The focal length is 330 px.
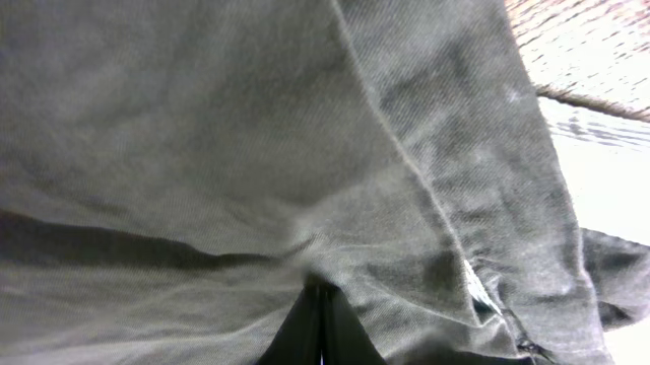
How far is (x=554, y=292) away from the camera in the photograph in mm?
93

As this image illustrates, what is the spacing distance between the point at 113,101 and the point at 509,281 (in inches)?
4.26

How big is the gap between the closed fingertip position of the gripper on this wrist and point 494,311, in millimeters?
53

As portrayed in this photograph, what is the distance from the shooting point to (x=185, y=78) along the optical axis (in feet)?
0.213

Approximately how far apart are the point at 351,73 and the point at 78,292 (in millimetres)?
91

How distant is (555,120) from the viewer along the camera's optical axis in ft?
0.242

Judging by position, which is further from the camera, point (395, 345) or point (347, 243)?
point (395, 345)

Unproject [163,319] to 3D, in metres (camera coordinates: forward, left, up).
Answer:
(0.096, 0.047, -0.041)

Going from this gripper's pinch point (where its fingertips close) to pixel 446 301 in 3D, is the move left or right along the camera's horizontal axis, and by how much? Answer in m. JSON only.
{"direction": "right", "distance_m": 0.034}

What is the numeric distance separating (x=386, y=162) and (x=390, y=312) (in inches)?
2.09

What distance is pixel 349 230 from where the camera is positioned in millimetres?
82

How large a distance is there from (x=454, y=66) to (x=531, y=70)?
19 mm

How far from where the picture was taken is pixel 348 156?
0.232 ft

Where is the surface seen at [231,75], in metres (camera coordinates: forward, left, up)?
(0.064, 0.018, 0.021)

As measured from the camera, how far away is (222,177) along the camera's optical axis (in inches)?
2.96

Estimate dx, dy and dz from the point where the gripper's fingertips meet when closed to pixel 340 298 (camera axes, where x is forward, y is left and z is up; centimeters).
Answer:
(-1.2, -0.5, 0.5)

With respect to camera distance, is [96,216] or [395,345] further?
[395,345]

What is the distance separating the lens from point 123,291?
0.291 feet

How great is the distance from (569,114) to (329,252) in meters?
0.065

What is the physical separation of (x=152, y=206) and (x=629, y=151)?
11.4cm

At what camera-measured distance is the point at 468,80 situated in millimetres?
66

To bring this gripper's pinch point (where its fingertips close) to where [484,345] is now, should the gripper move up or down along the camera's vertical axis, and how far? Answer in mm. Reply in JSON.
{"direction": "down", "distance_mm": 19}

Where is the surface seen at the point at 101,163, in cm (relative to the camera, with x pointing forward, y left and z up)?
(7.2, 4.9, 0.4)

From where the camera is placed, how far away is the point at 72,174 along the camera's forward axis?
7.3 centimetres
